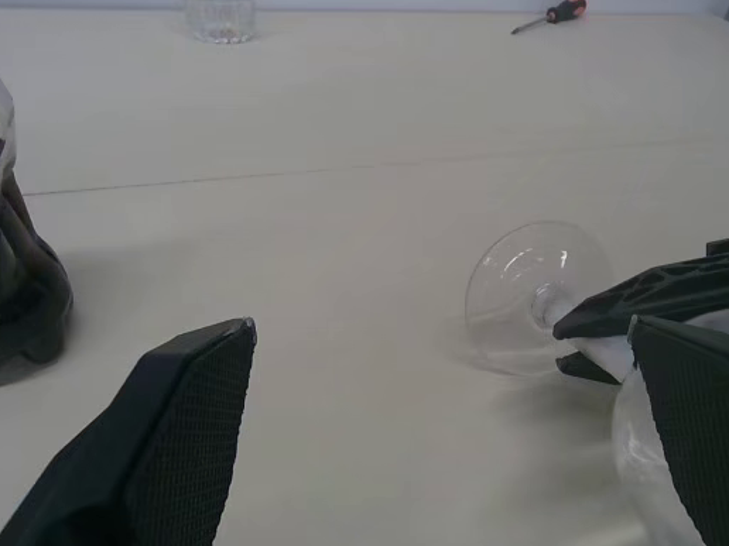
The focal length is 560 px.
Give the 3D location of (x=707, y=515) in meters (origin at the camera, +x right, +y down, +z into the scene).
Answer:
(0.049, 0.035, 0.076)

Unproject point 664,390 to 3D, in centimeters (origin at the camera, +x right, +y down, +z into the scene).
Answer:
(5.0, 2.0, 9.0)

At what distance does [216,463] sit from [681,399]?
0.236 ft

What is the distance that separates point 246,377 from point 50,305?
16.1cm

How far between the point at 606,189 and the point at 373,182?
0.531 ft

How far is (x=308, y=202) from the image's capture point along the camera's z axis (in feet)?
1.110

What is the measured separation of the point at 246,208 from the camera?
12.92 inches

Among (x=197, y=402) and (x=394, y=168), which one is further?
(x=394, y=168)

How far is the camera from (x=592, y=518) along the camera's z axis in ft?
0.628

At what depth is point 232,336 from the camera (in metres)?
0.094

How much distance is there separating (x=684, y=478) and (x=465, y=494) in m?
0.124

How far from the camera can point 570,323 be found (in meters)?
0.206

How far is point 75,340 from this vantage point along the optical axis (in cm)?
24.3

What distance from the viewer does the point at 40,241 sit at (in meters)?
0.235

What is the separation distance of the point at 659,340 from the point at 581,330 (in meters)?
0.112

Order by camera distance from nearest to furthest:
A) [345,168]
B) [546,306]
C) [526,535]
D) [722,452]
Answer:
[722,452] → [526,535] → [546,306] → [345,168]

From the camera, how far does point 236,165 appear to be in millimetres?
366

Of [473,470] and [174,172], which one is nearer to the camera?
[473,470]

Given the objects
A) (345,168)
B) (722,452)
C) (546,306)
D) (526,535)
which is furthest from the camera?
(345,168)

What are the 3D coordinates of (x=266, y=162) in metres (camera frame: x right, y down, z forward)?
(-0.064, -0.072, 0.371)

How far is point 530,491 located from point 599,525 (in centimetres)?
2.6

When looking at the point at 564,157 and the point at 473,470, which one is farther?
the point at 564,157

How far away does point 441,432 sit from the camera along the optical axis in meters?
0.216
